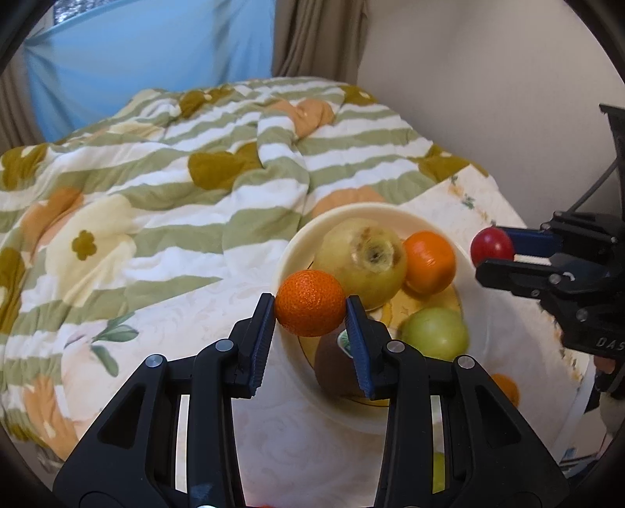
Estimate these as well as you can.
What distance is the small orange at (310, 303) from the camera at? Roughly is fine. 10 centimeters
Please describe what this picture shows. A robotic gripper holds an orange fruit above a plate of assorted fruit, with a striped, flowered quilt behind it and a second gripper holding a round red object at the right.
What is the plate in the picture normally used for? Holding or serving food
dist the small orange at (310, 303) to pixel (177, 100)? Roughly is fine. 96 centimeters
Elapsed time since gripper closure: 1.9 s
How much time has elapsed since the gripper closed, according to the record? The elapsed time since gripper closure is 1.9 s.
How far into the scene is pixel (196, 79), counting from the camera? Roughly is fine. 93 centimeters
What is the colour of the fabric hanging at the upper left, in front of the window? The hanging fabric is light blue.
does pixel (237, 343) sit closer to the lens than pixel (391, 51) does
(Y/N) Y
